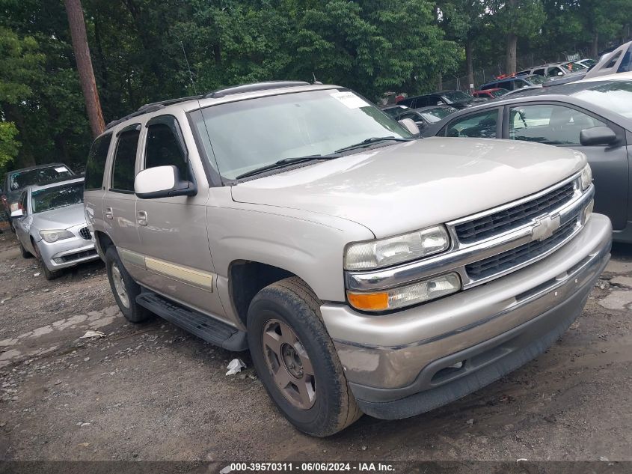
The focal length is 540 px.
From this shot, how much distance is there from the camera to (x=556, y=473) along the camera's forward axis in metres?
2.46

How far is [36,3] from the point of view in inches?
764

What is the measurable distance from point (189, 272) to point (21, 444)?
1.53 m

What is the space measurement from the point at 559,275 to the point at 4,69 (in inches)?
670

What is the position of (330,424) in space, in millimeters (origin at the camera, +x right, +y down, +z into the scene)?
(76, 954, 2750)

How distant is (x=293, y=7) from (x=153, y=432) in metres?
18.8

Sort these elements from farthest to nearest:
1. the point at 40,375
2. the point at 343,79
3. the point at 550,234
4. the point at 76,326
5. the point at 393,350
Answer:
the point at 343,79, the point at 76,326, the point at 40,375, the point at 550,234, the point at 393,350

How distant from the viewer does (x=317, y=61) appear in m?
18.3

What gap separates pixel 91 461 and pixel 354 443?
1.56 metres

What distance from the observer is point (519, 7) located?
97.2 feet

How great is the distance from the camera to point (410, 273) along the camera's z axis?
7.63 ft

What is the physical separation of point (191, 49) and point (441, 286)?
18.5 metres

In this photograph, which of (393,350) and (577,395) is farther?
(577,395)

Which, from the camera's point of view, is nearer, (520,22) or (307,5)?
(307,5)

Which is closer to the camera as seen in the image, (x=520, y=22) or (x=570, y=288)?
(x=570, y=288)

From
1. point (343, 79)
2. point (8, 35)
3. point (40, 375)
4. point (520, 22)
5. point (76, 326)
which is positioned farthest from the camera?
point (520, 22)

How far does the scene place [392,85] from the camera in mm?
20109

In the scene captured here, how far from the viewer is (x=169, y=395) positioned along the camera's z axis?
3887mm

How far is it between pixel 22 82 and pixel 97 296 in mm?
12261

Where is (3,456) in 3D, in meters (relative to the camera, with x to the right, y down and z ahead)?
(-1.96, 1.37, 3.39)

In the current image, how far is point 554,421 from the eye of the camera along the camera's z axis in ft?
9.31

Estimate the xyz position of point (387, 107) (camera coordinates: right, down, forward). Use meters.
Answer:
(2.31, -4.20, 17.58)

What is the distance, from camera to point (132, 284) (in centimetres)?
512
